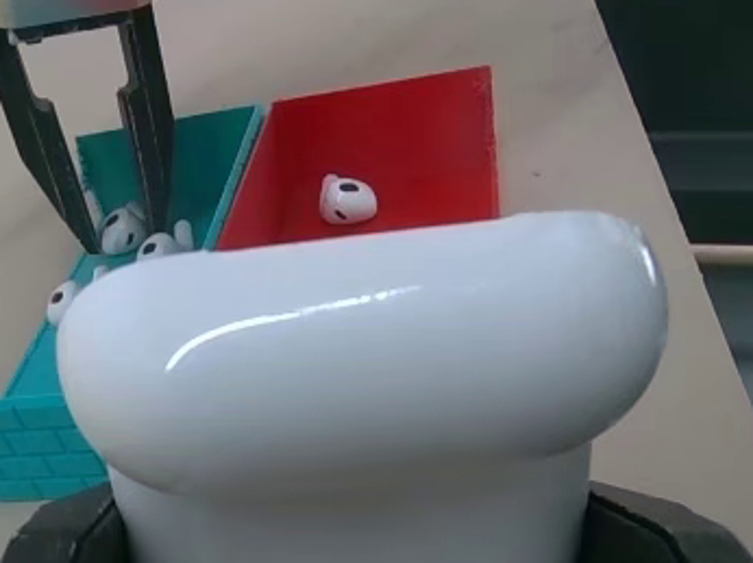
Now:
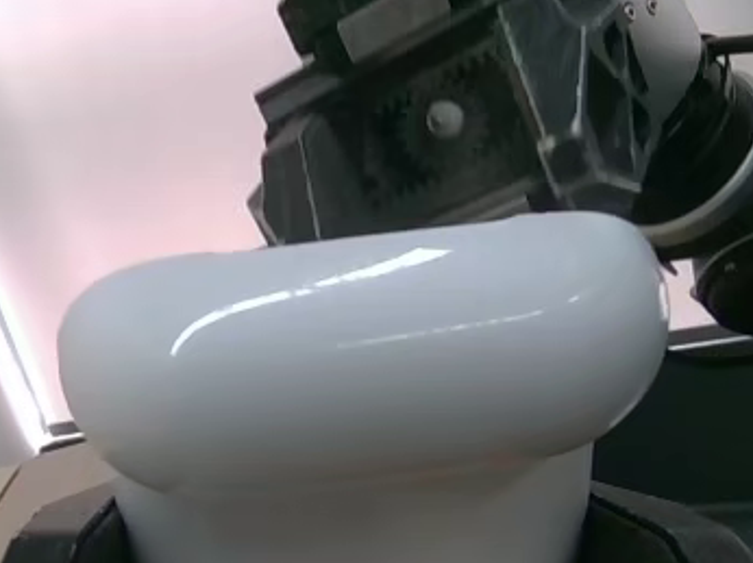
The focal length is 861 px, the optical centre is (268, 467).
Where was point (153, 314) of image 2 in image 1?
moved
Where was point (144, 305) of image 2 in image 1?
moved
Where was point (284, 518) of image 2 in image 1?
moved
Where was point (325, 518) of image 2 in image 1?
moved
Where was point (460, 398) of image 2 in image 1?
moved
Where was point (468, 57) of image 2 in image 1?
out of view
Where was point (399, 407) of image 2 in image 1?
moved
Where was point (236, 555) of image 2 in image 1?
moved
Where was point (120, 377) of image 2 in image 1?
moved
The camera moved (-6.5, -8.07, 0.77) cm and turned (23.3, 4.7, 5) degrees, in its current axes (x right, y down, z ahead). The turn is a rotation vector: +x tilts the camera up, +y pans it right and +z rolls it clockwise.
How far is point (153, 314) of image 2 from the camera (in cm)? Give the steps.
In image 1: it moved, so can't triangulate
Estimated depth ~ 7.1 cm
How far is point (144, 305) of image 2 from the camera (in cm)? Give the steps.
In image 1: it moved, so can't triangulate
Estimated depth ~ 7.2 cm
